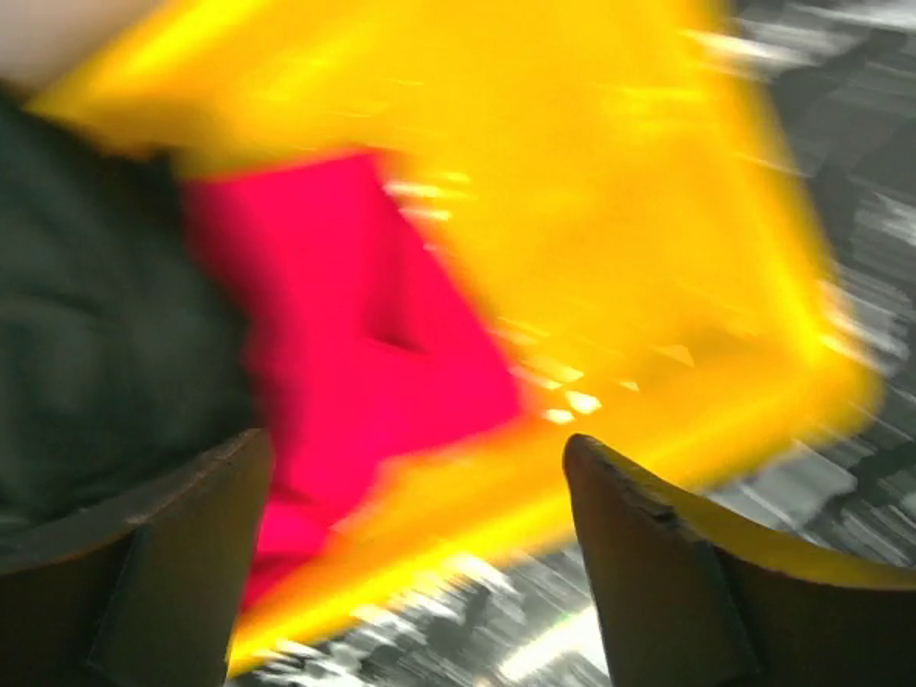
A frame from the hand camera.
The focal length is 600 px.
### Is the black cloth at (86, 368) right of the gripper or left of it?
Looks like left.

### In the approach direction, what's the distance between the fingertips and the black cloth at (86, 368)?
Around 7.0 centimeters to go.

